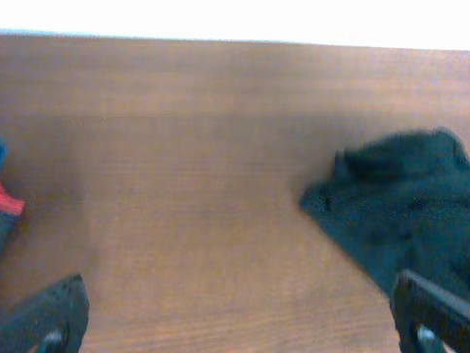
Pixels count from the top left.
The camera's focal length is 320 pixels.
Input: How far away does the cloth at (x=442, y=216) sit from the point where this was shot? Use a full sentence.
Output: The cloth at (x=442, y=216) lies at roughly 35.5 centimetres from the camera.
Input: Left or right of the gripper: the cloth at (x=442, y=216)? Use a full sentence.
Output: To reach the cloth at (x=442, y=216), the hand has to go right.
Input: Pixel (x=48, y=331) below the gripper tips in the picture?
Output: Yes.
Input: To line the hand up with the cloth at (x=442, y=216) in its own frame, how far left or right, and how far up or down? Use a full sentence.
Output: The alignment correction needed for the cloth at (x=442, y=216) in the gripper's frame is 22.5 centimetres right and 12.3 centimetres down.
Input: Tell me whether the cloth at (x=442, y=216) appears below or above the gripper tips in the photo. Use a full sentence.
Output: In the photo, the cloth at (x=442, y=216) is above the gripper tips.
